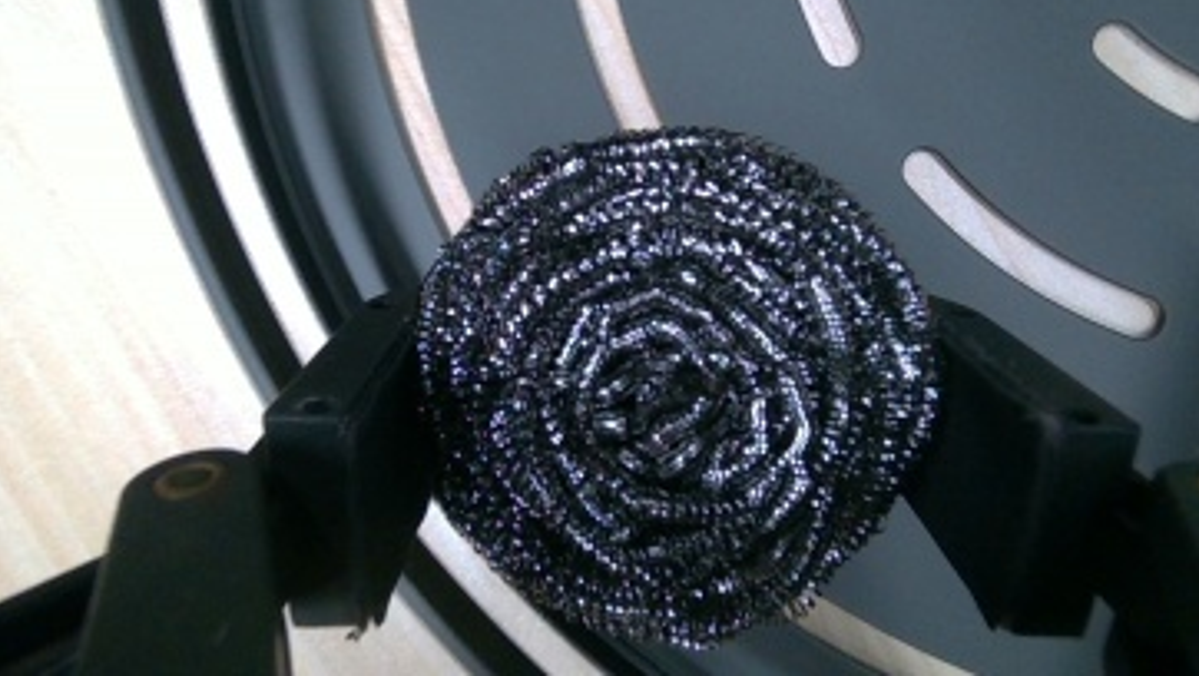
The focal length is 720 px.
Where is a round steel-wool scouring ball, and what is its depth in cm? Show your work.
Location: (680, 366)
Opposite edges: (493, 568), (839, 188)
Size in the image = sqrt((839 - 493)**2 + (568 - 188)**2) = 514 px
True size ~ 5.4 cm
Depth = focal length * true size / size in the image = 720 * 5.4 / 514 = 7.6 cm
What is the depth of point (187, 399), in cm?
15.3
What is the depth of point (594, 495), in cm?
7.3
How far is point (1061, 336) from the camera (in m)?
0.137
